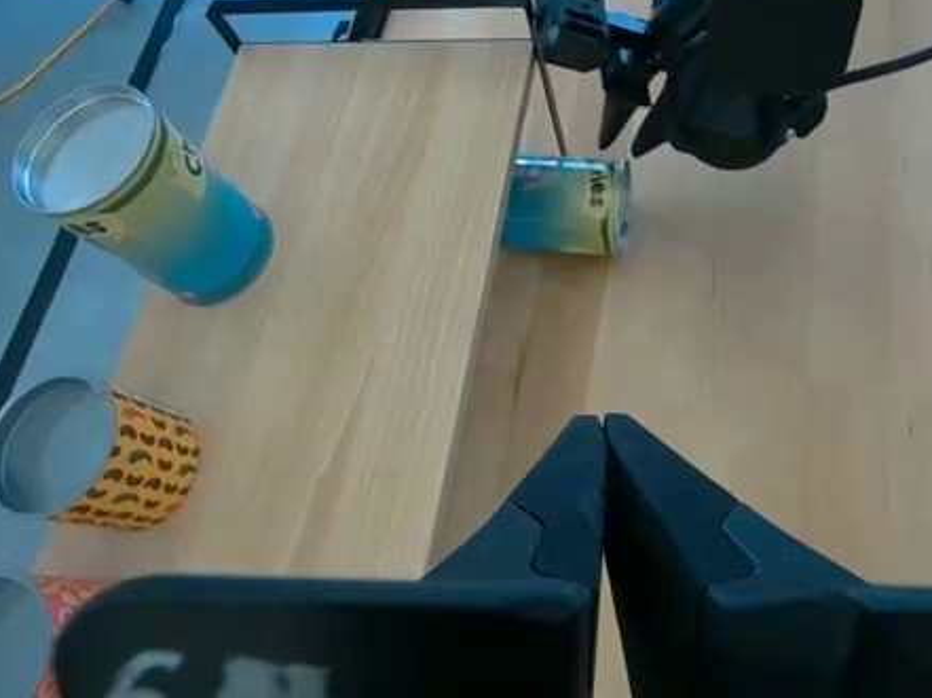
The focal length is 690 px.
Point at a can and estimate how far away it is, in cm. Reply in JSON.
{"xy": [110, 176], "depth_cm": 28.7}
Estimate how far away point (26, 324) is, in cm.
169.9
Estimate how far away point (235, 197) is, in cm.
34.8
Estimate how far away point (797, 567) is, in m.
0.060
